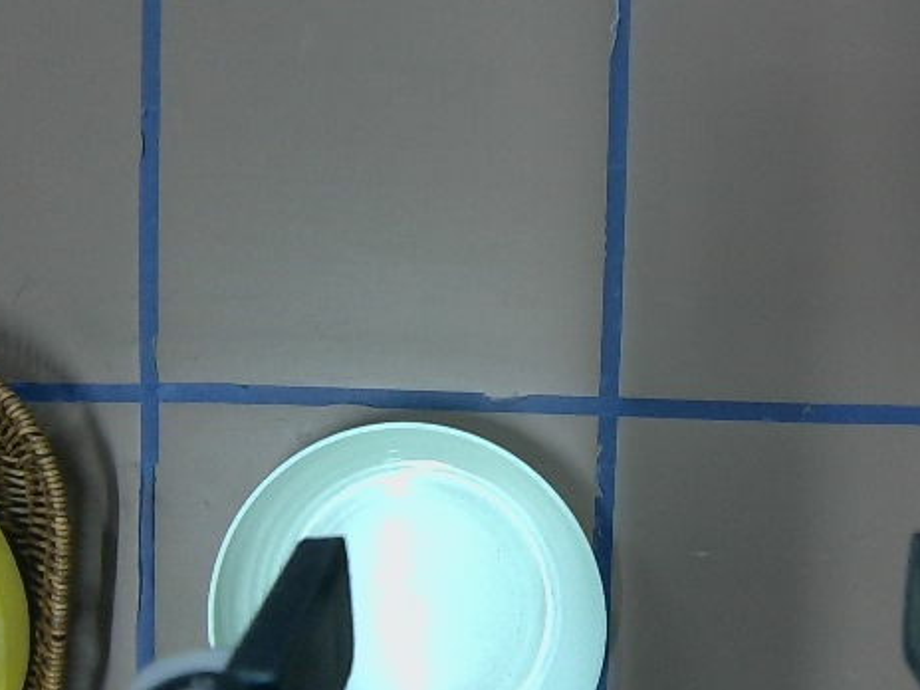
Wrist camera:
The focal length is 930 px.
Q1. the move, not forward, that aims the claw at the plate @ column 474, row 579? Use centimeters. Count right and down as positive.
A1. -6.1, 14.7

Q2. How far must the jaws travel forward to reach the level of the plate @ column 474, row 579? Use centimeters.
A2. 28.8

